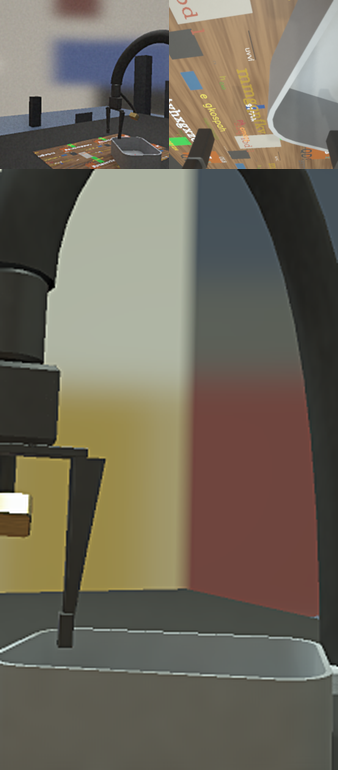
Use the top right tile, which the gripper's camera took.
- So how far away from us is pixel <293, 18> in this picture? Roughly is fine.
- 13 cm
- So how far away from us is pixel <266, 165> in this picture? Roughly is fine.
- 32 cm
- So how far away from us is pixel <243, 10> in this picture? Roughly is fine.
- 14 cm
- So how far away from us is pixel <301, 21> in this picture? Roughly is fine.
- 11 cm
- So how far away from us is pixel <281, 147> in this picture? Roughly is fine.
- 28 cm
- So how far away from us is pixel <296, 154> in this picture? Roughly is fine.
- 29 cm
